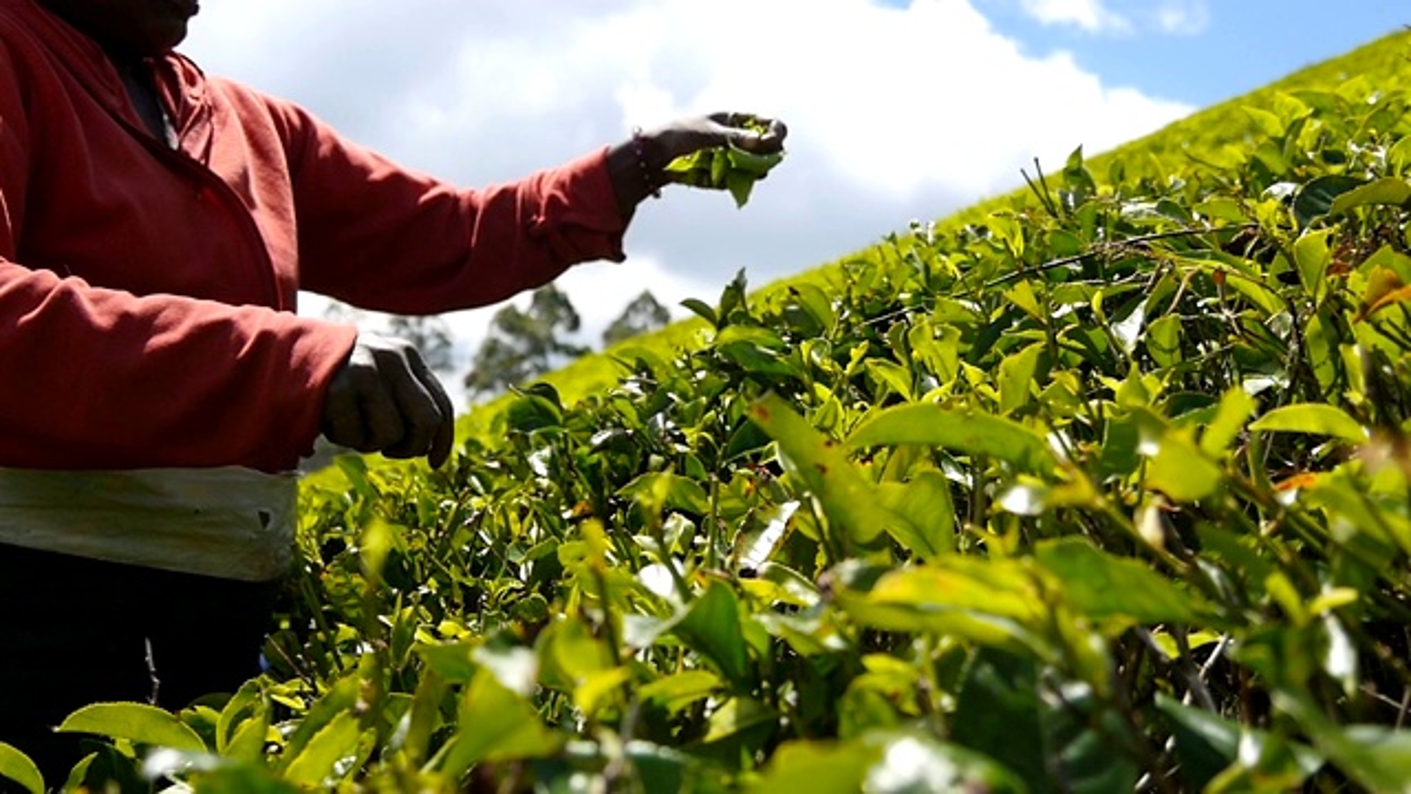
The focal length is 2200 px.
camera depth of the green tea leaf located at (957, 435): 103.6 cm
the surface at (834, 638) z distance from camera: 101.9 cm
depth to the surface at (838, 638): 102.0 cm
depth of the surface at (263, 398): 139.0 cm
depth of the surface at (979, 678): 95.6 cm
